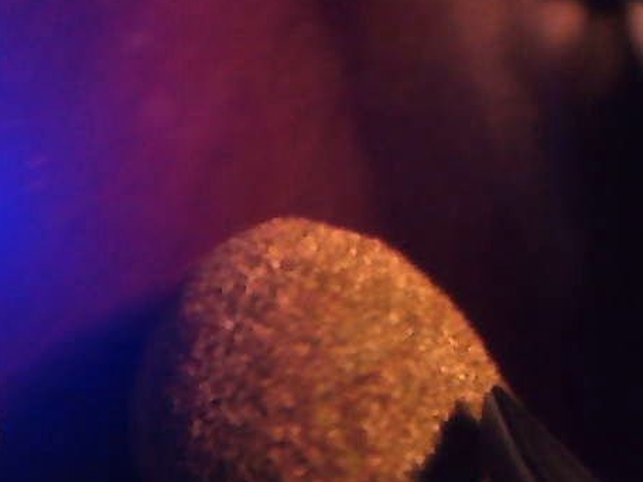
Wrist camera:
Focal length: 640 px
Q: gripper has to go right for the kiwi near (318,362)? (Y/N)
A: Y
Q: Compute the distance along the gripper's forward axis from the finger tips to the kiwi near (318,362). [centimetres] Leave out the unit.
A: 0.6
